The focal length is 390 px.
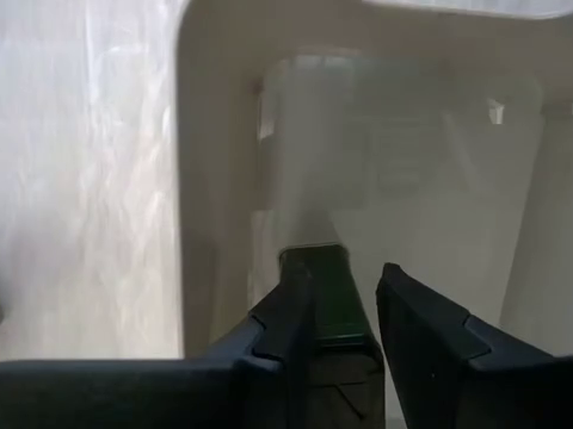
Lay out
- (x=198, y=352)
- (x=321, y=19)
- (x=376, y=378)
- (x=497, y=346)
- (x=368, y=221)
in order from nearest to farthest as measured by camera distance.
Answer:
1. (x=497, y=346)
2. (x=376, y=378)
3. (x=321, y=19)
4. (x=368, y=221)
5. (x=198, y=352)

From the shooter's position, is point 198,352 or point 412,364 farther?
point 198,352

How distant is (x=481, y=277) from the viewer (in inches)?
7.28

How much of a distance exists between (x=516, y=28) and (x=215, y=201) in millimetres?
149

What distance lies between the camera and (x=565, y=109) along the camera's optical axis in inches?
6.45

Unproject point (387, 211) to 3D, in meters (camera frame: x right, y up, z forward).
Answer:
(0.047, 0.001, 0.177)

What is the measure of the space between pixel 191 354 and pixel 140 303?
37 millimetres

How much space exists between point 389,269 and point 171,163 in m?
0.115

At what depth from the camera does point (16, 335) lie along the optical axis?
202 millimetres

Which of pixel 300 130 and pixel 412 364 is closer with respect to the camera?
pixel 412 364

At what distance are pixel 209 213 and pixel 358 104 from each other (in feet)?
0.272

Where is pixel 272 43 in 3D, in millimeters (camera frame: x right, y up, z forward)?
(-5, 70, 160)

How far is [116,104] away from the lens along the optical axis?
169 millimetres

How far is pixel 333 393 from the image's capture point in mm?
94

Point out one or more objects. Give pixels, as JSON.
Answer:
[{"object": "green spice jar", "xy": [328, 303]}]

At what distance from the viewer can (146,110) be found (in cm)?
17.0

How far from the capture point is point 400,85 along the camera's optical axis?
16.3 centimetres

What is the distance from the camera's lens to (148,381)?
0.036 meters
